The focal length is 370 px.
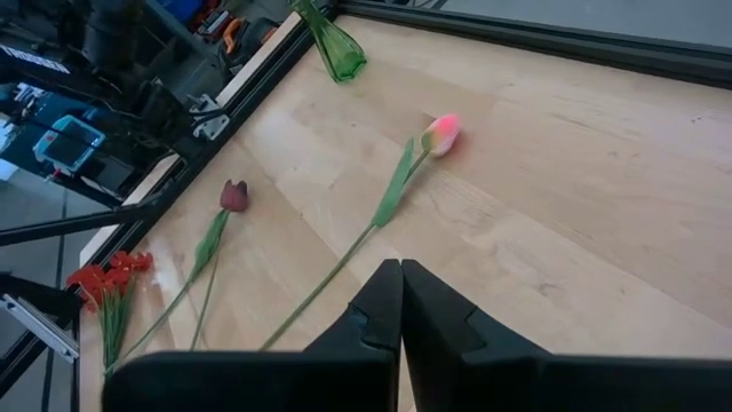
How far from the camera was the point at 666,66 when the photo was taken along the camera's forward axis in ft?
0.981

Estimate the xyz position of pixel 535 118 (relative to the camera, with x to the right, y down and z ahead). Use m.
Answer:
(0.160, -0.086, 0.350)

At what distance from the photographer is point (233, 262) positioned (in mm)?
490

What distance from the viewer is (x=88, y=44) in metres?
0.455

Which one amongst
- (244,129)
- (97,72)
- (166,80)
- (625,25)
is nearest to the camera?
(625,25)

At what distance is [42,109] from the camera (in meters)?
2.051

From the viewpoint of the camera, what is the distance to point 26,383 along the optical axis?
63.6 cm

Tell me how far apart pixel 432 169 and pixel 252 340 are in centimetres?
27.1

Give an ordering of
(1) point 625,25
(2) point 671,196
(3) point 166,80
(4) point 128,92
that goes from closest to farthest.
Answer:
1. (2) point 671,196
2. (1) point 625,25
3. (4) point 128,92
4. (3) point 166,80

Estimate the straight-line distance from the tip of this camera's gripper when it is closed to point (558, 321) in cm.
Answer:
20.5

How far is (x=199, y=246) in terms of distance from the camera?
527mm

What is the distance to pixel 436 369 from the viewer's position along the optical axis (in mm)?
69

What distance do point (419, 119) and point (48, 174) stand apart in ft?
8.511

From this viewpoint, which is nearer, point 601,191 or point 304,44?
point 601,191

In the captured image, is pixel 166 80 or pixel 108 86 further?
pixel 166 80

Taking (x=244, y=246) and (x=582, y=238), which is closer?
(x=582, y=238)

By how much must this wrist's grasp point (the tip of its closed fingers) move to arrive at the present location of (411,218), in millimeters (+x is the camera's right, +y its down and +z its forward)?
(33, -9, 262)

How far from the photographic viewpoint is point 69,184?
2.257 meters

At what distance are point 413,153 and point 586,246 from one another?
0.199 m

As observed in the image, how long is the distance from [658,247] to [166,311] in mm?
563

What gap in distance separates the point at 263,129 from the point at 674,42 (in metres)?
0.535

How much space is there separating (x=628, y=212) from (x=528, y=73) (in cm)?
18.1

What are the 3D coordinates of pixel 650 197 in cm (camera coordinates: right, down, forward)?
(20.6, -0.8, 26.6)

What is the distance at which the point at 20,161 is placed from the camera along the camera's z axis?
207.5 cm

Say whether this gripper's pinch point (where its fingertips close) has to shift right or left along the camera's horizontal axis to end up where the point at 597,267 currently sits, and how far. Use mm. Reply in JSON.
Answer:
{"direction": "right", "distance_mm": 155}

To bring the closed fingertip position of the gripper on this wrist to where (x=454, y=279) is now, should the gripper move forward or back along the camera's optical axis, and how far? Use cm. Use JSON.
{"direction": "forward", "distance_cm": 20.7}

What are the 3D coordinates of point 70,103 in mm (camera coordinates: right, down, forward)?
(-1728, -610, 2126)
